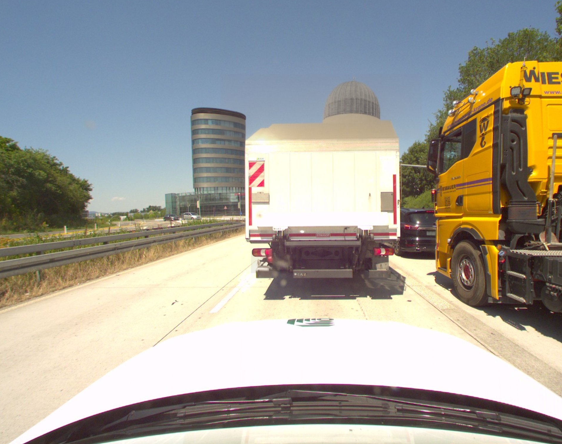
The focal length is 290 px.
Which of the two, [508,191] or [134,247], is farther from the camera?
[134,247]

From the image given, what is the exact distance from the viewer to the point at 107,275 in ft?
25.0

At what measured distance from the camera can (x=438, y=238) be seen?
556 cm

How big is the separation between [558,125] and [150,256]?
10.6m

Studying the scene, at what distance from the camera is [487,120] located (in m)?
3.90

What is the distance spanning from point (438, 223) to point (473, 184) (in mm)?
1422

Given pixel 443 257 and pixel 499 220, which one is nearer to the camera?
pixel 499 220

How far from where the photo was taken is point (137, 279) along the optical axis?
276 inches

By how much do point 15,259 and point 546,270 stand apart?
9.73 m

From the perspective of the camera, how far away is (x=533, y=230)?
364 centimetres

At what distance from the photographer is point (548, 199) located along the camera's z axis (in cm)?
366

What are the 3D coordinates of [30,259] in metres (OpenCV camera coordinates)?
(-4.98, 0.72, 6.27)

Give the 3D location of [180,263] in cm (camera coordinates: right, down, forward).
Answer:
(-303, 124, 914)

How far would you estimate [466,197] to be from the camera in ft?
14.6

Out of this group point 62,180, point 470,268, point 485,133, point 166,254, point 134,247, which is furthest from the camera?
point 62,180

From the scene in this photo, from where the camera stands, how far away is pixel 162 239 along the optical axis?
11229 millimetres

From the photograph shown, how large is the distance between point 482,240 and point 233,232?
17714 mm

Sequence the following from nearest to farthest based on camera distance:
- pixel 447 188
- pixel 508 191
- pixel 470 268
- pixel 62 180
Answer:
pixel 508 191
pixel 470 268
pixel 447 188
pixel 62 180

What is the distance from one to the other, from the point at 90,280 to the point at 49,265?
829mm

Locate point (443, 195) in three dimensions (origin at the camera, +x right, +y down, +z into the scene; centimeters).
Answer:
(314, -50, 523)

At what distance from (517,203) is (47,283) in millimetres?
8700

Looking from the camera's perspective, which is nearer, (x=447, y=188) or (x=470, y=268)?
(x=470, y=268)

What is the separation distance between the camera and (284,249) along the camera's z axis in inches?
284
